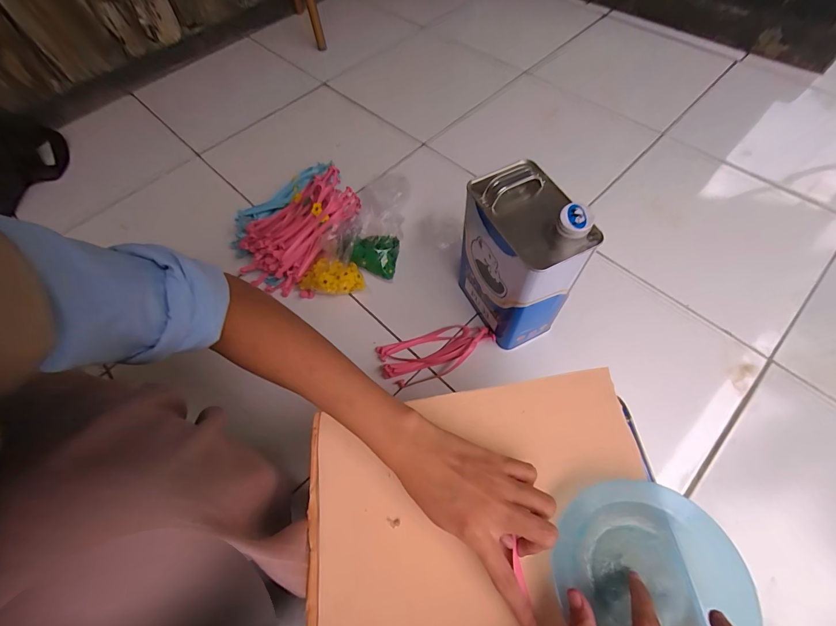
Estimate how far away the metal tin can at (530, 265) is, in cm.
55.3
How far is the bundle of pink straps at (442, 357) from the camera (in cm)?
62.2
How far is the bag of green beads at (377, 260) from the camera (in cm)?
71.8
